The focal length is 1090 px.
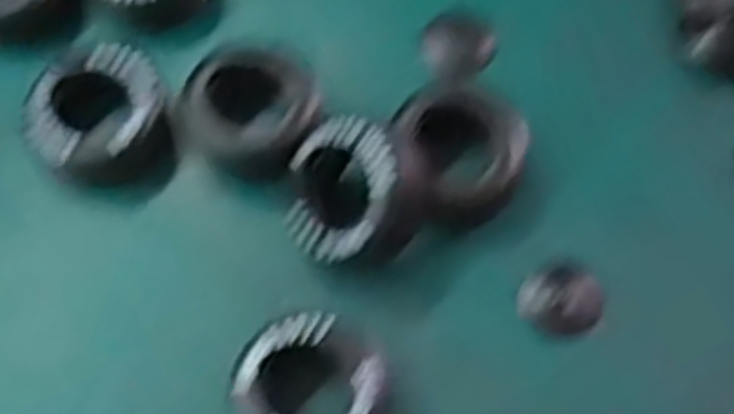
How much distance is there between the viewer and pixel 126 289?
38.9cm

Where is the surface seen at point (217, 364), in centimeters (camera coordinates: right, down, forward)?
(-5.2, 5.4, 38.0)

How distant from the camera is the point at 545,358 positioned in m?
0.373

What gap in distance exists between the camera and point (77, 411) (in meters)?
0.375

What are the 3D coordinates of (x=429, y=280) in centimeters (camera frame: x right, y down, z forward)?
(2.2, 2.6, 38.9)

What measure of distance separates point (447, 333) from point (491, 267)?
2.9 centimetres

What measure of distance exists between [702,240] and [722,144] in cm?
4.1

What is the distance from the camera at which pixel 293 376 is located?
1.166 ft

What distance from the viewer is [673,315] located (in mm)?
373

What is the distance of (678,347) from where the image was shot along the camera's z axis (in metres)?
0.368

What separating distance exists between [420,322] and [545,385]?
0.159 ft

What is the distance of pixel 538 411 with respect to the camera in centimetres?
36.6

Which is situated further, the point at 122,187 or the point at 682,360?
the point at 122,187

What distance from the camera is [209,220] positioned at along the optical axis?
1.310ft

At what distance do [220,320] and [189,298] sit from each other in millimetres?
14

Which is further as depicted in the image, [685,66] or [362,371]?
[685,66]

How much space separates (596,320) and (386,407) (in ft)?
0.258

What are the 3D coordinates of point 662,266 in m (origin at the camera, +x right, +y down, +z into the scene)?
(0.104, 0.021, 0.381)

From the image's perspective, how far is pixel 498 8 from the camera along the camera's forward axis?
427mm

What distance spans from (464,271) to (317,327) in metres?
0.061

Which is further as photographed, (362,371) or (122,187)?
(122,187)
